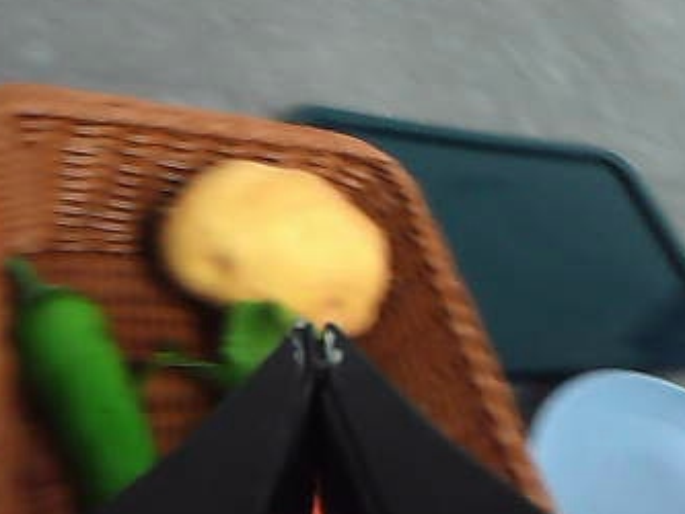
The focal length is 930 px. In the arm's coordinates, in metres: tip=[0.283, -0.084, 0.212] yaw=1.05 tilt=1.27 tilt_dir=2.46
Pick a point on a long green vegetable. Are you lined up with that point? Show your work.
Long green vegetable: at (85, 385)
Going straight down, the gripper lands: below the picture
Gap right in the picture ≈ -0.005 m
Gap up in the picture ≈ 0.105 m
Picture right, in the arm's axes = (cos(yaw), sin(yaw)) = (cos(1.05), sin(1.05)) = (0.498, 0.867)
Picture up, in the arm's axes = (-sin(yaw), cos(yaw)) = (-0.867, 0.498)
Move = gap right × picture right + gap up × picture up = -0.005 × (0.498, 0.867) + 0.105 × (-0.867, 0.498) = (-0.094, 0.048) m
New position = tip + move = (0.283, -0.084) + (-0.094, 0.048) = (0.189, -0.036) m
Length of the move = √((-0.094)² + 0.048²) = 0.106 m
Lined up (within 0.02 m)? 0.106 ≥ 0.02, so no
